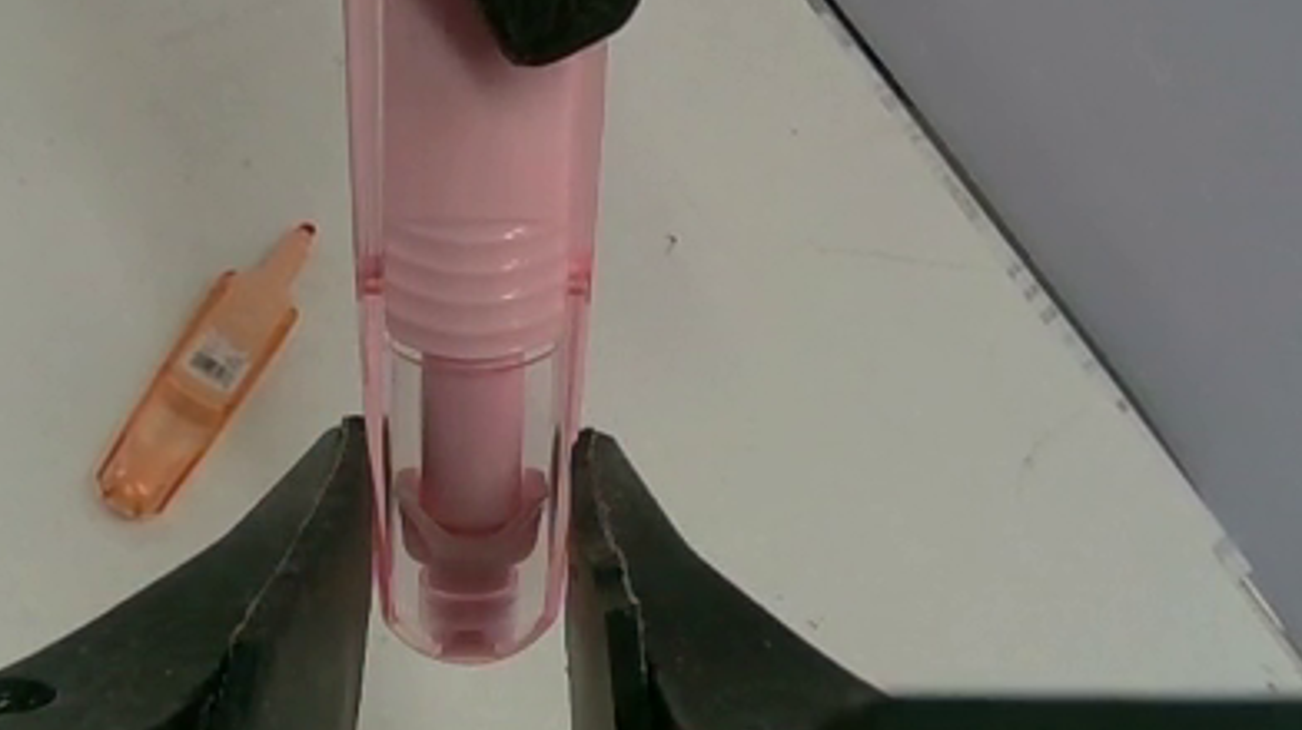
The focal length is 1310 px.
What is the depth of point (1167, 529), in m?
0.54
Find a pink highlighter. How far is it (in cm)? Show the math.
Location: (469, 147)
Edge pixels: (358, 271), (594, 262)
Apparent span = √((594 - 358)² + (271 - 262)²) = 236 px
Physical span ≈ 2.5 cm
Distance = focal length · physical span / apparent span = 1310 · 2.5 / 236 = 13.9 cm
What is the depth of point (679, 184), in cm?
51.7
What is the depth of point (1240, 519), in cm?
58.0
